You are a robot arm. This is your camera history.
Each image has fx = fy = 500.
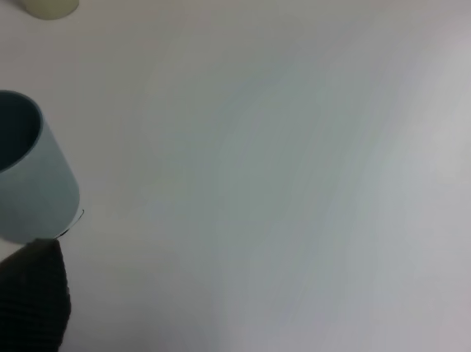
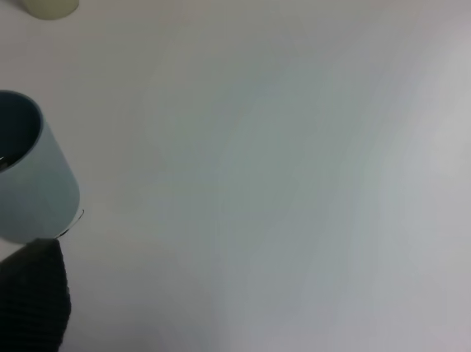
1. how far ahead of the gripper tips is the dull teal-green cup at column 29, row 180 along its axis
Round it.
13 centimeters
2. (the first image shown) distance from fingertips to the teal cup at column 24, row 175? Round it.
17 centimeters
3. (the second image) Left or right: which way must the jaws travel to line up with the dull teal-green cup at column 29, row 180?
left
